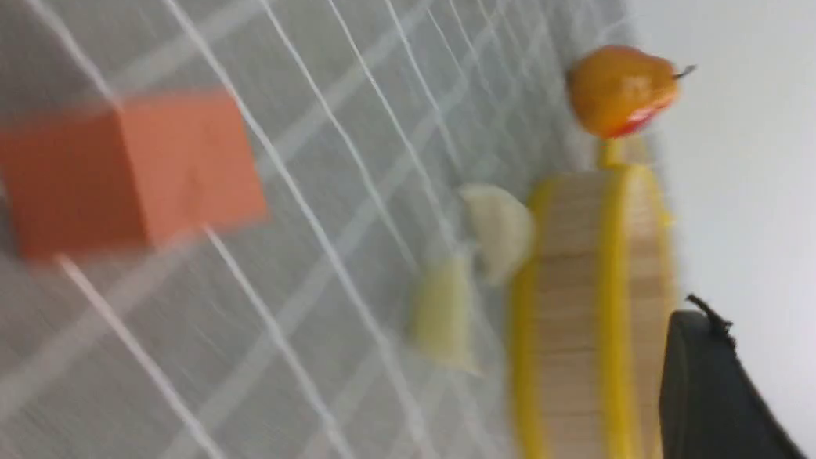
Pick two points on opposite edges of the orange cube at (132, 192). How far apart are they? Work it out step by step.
Actual span ≈ 2.9 cm
Edge pixels: (117, 104), (143, 249)
Apparent span = √((143 − 117)² + (249 − 104)²) = 147 px
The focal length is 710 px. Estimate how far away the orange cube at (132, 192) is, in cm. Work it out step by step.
Depth = focal length × actual span / apparent span = 710 × 2.9 / 147 = 14.0 cm
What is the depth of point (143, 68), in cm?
19.5
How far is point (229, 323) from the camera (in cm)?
21.8
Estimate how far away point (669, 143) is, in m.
0.846
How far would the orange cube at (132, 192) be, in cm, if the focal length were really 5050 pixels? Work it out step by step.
Depth = focal length × actual span / apparent span = 5050 × 2.9 / 147 = 99.6 cm
